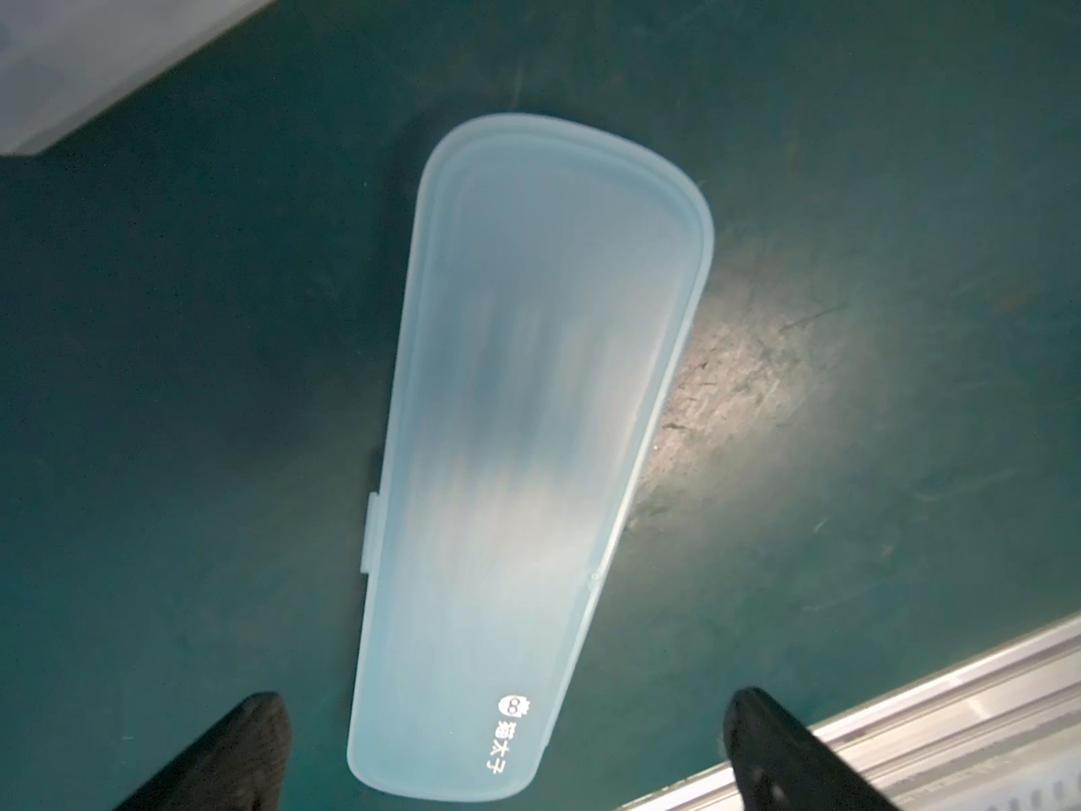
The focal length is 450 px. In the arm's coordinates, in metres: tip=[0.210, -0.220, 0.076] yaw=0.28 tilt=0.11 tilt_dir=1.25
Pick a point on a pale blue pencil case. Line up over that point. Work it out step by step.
Pale blue pencil case: pixel (529, 456)
Going straight down, the gripper lands at: (501, 523)
Error right in the image: about 0.010 m
Error up in the image: about 0.022 m
Image right, in the arm's axes = (cos(yaw), sin(yaw)) = (cos(0.28), sin(0.28)) = (0.961, 0.276)
Image up, in the arm's axes = (-sin(yaw), cos(yaw)) = (-0.276, 0.961)
Move = error right * image right + error up * image up = 0.010 * (0.961, 0.276) + 0.022 * (-0.276, 0.961) = (0.004, 0.024) m
Target = tip + move = (0.210, -0.220) + (0.004, 0.024) = (0.214, -0.196) m
Distance to move = sqrt(0.004^2 + 0.024^2) = 0.024 m
Lined up to begin with (within 0.02 m)? 0.024 >= 0.02, so no
